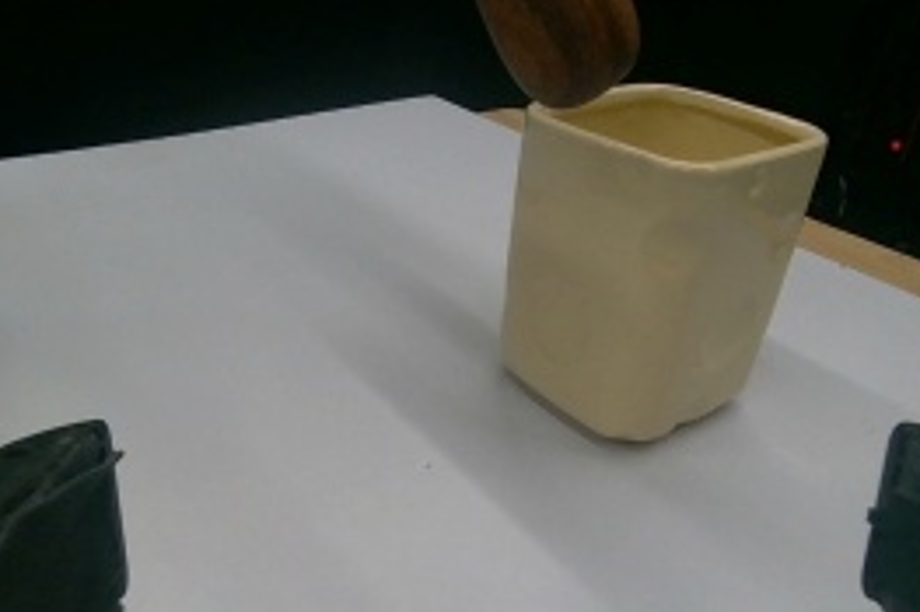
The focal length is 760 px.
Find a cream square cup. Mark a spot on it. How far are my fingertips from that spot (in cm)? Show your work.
Where the fingertips would meet: pixel (485, 439), depth ≈ 11.2 cm
Cream square cup: pixel (666, 173), depth ≈ 22.1 cm
Forward = object depth − fingertip depth = 22.1 − 11.2 = 10.9 cm
Right of the fingertips ≈ 6.1 cm
Down from the fingertips ≈ -7.1 cm
Total distance = √(forward² + right² + down²) = √(10.9² + 6.1² + (-7.1)²) = 14.4 cm
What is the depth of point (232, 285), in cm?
37.9
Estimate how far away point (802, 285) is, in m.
0.404
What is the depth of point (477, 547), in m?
0.243
